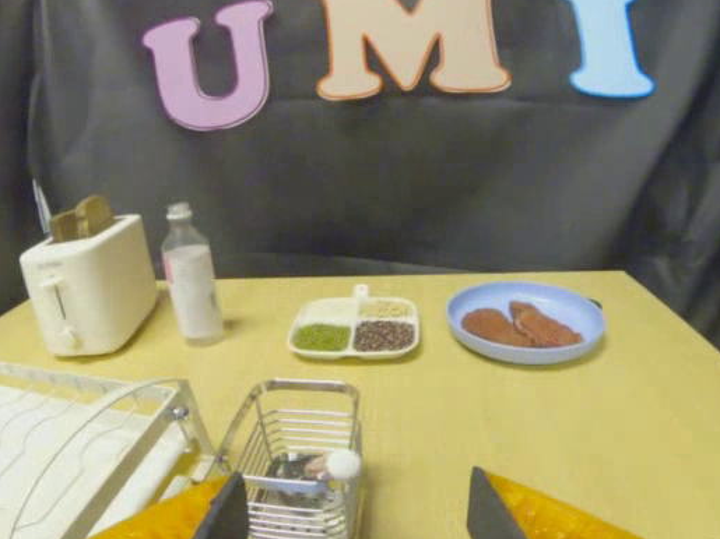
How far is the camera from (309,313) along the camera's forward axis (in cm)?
58.1

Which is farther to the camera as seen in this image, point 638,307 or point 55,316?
point 638,307

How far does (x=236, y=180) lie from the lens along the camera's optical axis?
2.758ft

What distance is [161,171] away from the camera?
0.85 meters

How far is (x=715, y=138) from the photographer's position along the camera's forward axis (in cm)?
64.5

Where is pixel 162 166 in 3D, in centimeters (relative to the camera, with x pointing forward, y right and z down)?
(84.8, -39.7, -24.5)

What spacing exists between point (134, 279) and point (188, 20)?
60.5 cm

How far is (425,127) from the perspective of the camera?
757 millimetres

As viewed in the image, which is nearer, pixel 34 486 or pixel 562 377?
pixel 34 486

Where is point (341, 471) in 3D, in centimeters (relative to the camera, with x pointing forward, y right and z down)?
(25.4, -1.1, 14.1)

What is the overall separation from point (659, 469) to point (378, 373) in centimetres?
30.5

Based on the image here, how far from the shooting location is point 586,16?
636mm

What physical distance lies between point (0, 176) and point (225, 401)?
858 mm

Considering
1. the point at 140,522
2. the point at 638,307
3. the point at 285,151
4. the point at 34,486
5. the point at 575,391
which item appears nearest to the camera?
the point at 140,522

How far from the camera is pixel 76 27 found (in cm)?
74.9

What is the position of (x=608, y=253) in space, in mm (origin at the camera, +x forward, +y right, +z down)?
(749, 453, -41)

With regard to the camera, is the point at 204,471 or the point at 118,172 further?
the point at 118,172

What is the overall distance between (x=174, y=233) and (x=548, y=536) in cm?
51.5

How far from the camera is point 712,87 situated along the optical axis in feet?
2.02

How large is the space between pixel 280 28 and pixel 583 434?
0.85 m

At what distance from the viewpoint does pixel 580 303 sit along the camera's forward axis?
0.53 metres

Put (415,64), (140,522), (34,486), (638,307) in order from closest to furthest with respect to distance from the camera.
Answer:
(140,522), (34,486), (638,307), (415,64)

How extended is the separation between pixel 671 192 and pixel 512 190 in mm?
318
